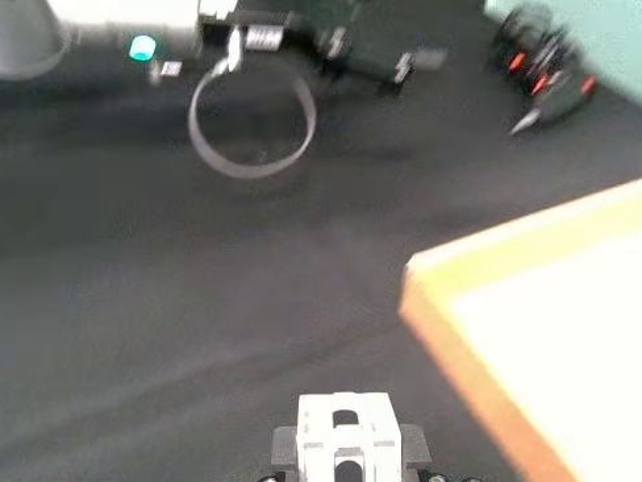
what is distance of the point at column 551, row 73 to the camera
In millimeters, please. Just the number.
464

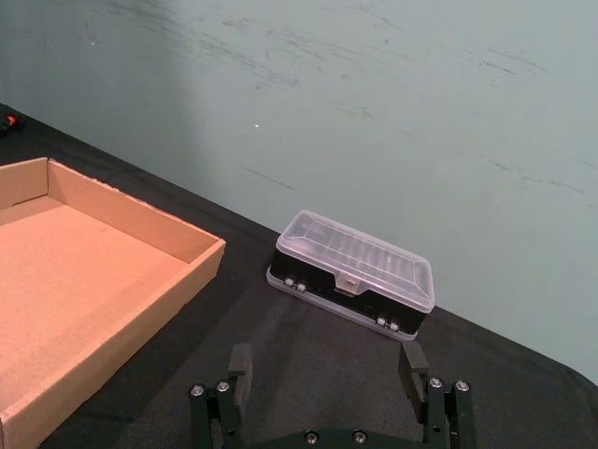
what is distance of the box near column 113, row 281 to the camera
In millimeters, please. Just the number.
301

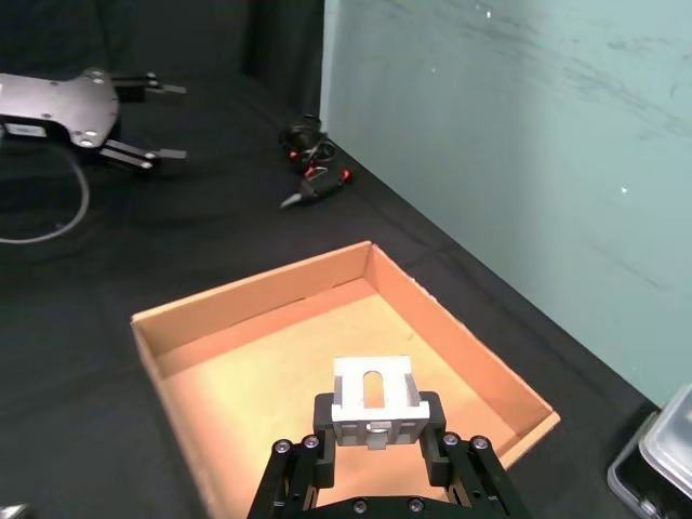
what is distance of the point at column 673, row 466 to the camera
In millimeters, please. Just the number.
250

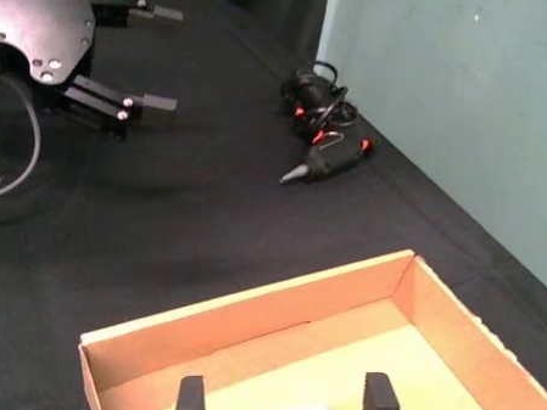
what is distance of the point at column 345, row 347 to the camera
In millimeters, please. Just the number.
285

